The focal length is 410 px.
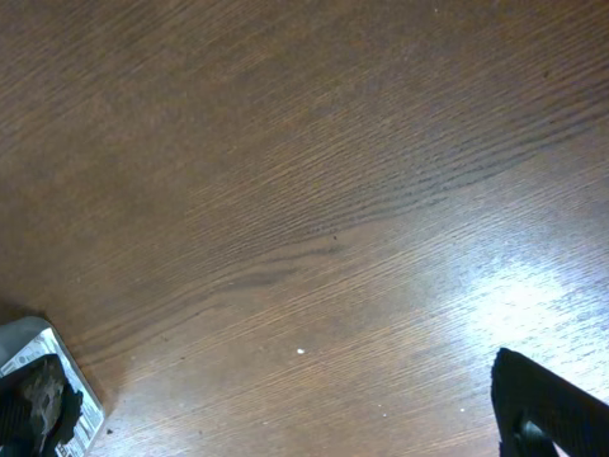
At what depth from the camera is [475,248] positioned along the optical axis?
0.952 ft

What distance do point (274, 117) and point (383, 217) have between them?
0.098 m

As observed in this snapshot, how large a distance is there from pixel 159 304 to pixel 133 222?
6.5 centimetres

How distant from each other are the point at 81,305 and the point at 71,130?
0.132 metres

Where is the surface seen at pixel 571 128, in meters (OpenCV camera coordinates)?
(0.164, -0.062, 0.269)

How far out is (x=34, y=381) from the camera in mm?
72

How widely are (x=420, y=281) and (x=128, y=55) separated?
246mm

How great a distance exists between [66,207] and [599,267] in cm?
37.0

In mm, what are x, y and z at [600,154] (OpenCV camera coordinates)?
(184, -46, 274)

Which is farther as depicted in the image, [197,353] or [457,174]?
[197,353]

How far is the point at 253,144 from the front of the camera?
26.8cm

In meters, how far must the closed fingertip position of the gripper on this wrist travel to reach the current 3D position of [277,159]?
0.195

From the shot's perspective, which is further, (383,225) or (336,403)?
(336,403)

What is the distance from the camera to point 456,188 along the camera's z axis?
27.9cm

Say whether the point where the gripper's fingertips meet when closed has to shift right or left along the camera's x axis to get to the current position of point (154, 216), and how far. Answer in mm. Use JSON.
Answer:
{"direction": "left", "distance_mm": 96}

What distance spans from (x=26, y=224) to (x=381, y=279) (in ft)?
0.855

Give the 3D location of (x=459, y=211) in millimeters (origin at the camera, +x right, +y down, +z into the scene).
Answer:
(102, -11, 283)

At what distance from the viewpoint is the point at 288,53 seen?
253 mm

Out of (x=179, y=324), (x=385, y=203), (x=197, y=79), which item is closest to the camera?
(x=197, y=79)

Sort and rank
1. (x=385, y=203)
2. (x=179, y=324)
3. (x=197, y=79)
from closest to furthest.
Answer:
(x=197, y=79), (x=385, y=203), (x=179, y=324)

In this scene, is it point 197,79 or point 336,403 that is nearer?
point 197,79

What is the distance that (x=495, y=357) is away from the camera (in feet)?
1.020

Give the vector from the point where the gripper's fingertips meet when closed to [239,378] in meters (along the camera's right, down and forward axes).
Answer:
(-0.042, 0.083, 0.225)

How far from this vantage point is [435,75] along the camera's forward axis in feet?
0.849

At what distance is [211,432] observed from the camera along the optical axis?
33.3cm

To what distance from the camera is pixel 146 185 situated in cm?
27.5

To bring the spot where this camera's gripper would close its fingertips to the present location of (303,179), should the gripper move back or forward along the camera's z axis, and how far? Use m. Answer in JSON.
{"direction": "forward", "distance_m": 0.181}
